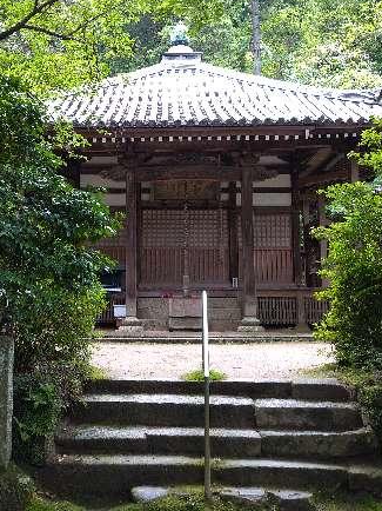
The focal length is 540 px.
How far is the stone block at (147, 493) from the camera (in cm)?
468.0
